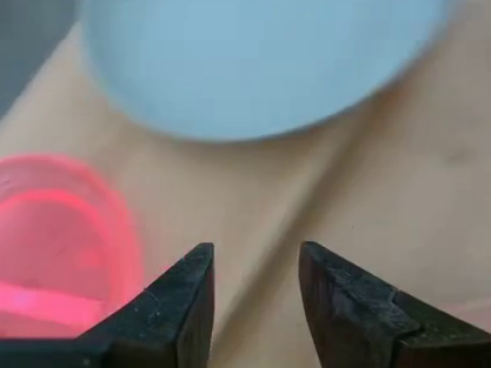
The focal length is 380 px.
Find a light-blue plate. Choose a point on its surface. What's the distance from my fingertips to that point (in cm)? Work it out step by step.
Where the fingertips would meet: at (259, 265), depth ≈ 11.0 cm
Light-blue plate: at (230, 61), depth ≈ 19.0 cm
Forward = object depth - fingertip depth = 19.0 - 11.0 = 8.0 cm
Right of the fingertips ≈ -0.7 cm
Down from the fingertips ≈ -8.8 cm
Straight-line distance = √(forward² + right² + down²) = √(8.0² + (-0.7)² + (-8.8)²) = 11.9 cm
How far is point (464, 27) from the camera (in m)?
0.22
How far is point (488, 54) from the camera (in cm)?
21.2
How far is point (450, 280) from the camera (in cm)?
18.4
